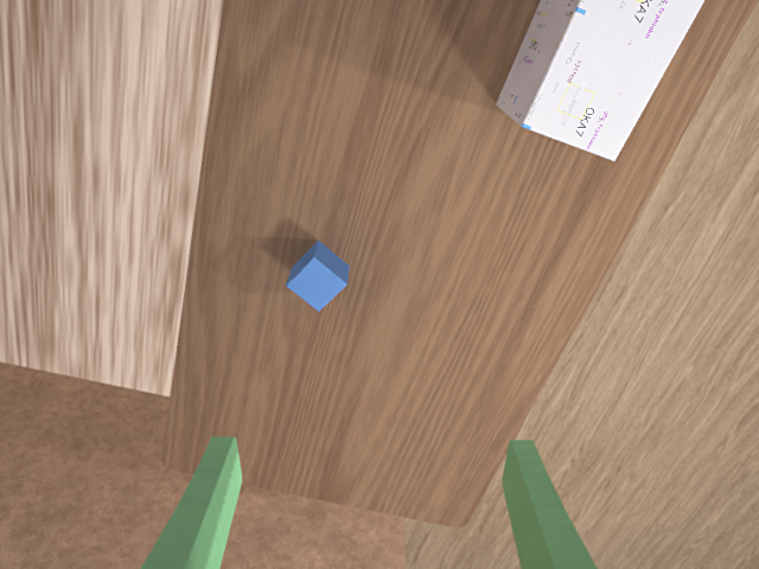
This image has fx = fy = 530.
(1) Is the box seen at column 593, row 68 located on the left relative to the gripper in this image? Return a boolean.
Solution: false
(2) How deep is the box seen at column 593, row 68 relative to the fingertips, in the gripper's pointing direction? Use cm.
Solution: 22.1 centimeters
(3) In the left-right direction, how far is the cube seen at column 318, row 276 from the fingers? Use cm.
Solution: 4.5 centimeters to the left
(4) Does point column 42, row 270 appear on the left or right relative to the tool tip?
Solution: left
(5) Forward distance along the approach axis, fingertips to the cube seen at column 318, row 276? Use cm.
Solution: 26.7 centimeters
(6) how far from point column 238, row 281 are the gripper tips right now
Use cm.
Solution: 34.2 centimeters
